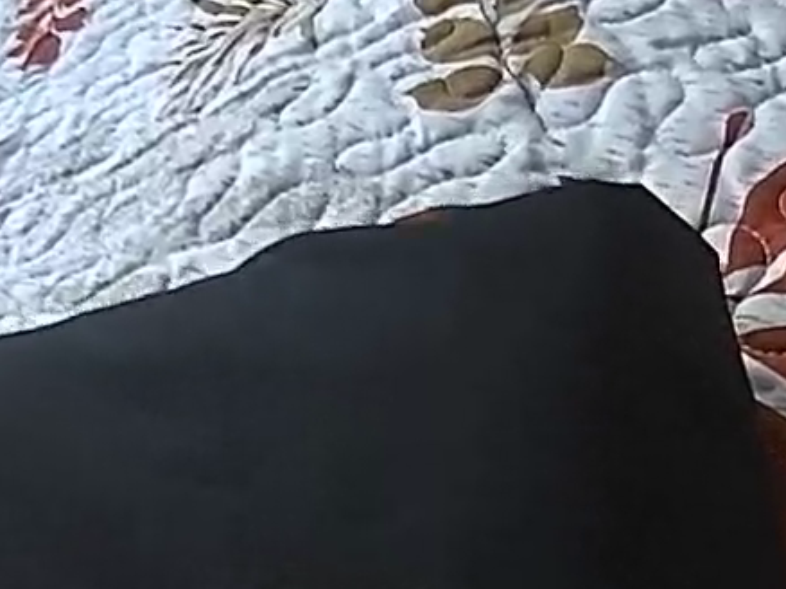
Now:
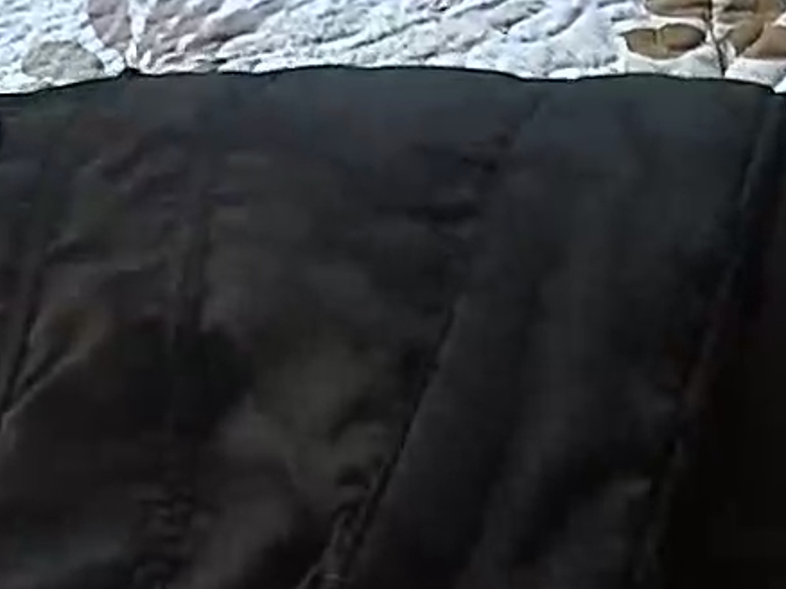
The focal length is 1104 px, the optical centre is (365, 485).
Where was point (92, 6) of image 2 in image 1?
out of view
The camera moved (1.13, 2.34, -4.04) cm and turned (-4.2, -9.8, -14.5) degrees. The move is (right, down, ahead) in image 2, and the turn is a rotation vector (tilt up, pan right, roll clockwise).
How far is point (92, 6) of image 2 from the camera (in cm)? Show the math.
In image 1: out of view, so can't triangulate
Depth ≈ 53.3 cm
